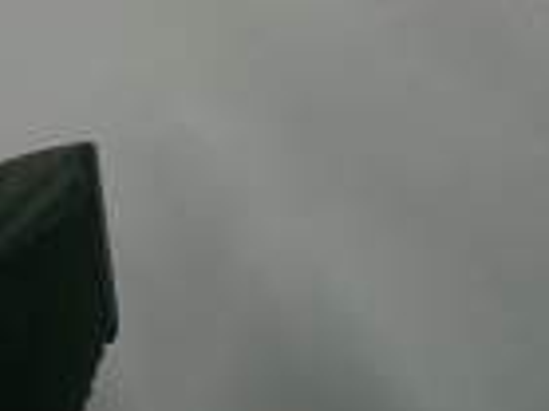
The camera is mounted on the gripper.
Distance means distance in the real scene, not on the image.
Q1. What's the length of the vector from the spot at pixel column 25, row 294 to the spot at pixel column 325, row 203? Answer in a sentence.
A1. The distance of the spot at pixel column 25, row 294 from the spot at pixel column 325, row 203 is about 5.5 centimetres.

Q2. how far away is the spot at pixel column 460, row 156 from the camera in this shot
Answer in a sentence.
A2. The spot at pixel column 460, row 156 sits 12.3 centimetres from the camera.

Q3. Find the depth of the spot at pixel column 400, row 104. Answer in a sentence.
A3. The range from the camera to the spot at pixel column 400, row 104 is 12.8 centimetres.

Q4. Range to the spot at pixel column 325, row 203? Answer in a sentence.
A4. From where the picture was taken, the spot at pixel column 325, row 203 is about 12.5 centimetres away.

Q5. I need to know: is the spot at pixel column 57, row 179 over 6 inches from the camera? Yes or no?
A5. No

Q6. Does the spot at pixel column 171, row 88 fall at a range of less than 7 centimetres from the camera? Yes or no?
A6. No

